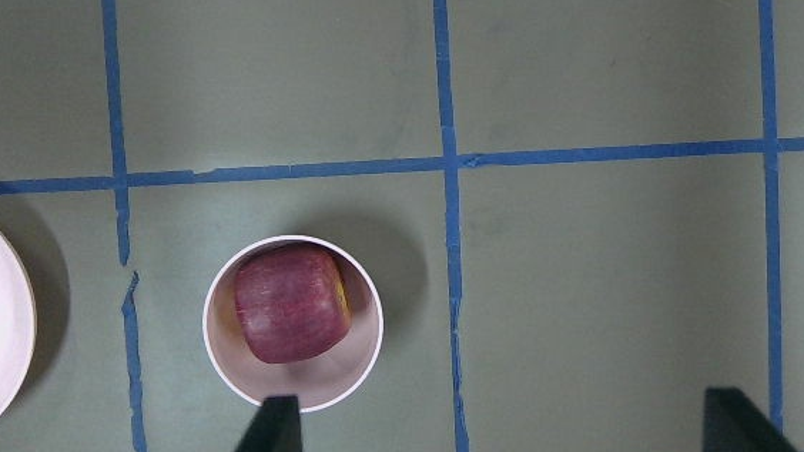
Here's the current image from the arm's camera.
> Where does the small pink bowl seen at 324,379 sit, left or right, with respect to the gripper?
left
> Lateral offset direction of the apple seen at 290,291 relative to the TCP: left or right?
left
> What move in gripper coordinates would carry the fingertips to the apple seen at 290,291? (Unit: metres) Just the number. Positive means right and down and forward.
(-0.121, 0.054, 0.278)
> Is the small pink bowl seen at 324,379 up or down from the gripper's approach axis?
down
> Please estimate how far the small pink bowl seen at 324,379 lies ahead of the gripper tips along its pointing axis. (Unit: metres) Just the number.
0.295
